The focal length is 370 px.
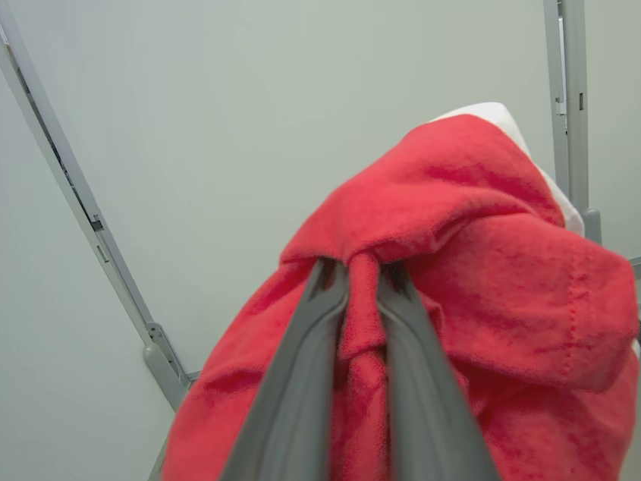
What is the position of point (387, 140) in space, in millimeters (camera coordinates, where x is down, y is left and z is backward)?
(-201, -135, -736)

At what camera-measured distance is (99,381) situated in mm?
621

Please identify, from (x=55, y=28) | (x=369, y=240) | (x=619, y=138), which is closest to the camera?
(x=369, y=240)

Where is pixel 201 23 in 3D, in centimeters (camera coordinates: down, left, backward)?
(-38.1, 20.9, -64.9)

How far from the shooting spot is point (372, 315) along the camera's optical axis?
76 mm

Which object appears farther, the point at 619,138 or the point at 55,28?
the point at 619,138

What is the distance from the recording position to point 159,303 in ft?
2.810

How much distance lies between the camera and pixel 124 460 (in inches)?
24.66

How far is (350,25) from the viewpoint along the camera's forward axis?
658mm

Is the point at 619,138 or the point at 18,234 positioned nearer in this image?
the point at 18,234

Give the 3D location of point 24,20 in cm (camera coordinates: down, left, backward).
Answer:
(-37.8, 51.0, -63.5)

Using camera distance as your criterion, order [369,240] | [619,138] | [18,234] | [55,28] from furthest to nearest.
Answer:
[619,138] → [55,28] → [18,234] → [369,240]

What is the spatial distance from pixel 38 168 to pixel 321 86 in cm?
48.8

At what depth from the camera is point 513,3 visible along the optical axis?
2.128ft

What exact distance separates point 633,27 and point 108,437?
120.9 centimetres

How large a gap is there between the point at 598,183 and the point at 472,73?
0.386m

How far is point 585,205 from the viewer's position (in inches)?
30.72

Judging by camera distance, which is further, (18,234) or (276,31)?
(276,31)

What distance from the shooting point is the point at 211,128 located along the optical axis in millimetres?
718

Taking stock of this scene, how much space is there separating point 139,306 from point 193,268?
15.4cm

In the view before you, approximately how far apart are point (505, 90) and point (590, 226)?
36.1cm

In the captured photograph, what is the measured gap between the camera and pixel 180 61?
0.671 metres

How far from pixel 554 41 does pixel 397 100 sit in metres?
0.335
